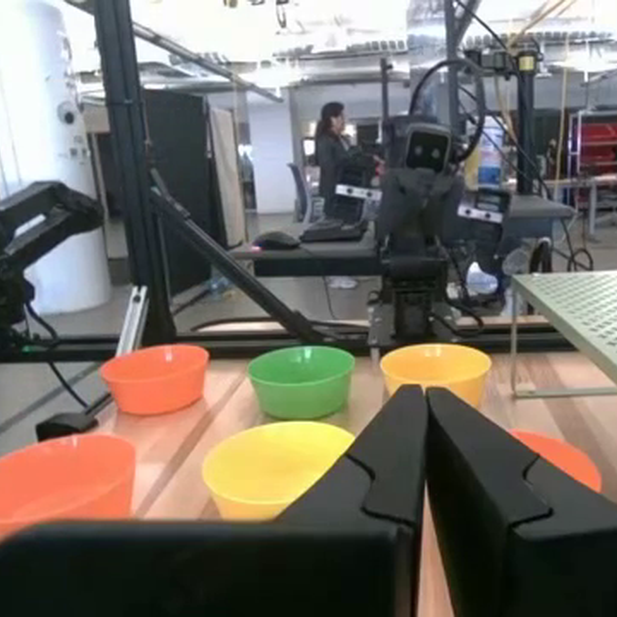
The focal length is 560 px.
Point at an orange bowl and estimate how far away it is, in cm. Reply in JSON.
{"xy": [146, 383], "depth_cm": 58.9}
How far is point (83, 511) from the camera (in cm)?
37.8
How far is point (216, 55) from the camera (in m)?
4.06
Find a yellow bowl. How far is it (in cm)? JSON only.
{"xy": [431, 357], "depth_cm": 65.0}
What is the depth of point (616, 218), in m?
4.46
